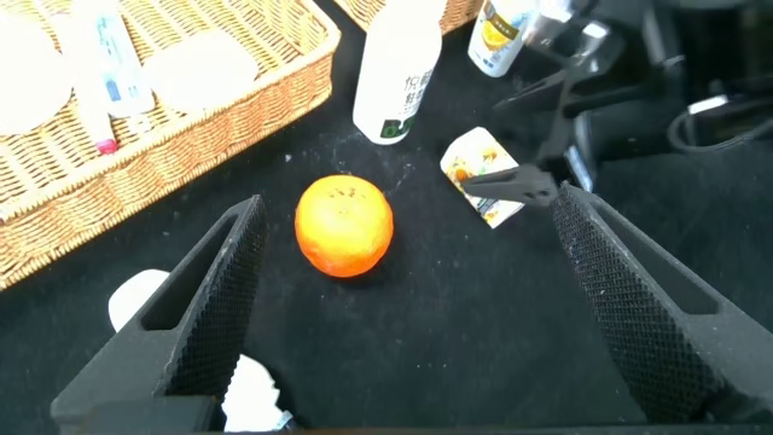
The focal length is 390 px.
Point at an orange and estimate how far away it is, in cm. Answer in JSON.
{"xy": [344, 227], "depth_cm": 26.0}
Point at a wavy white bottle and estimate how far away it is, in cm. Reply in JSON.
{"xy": [404, 41], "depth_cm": 28.3}
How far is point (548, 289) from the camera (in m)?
0.34
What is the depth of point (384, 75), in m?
0.30
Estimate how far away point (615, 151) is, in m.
0.27
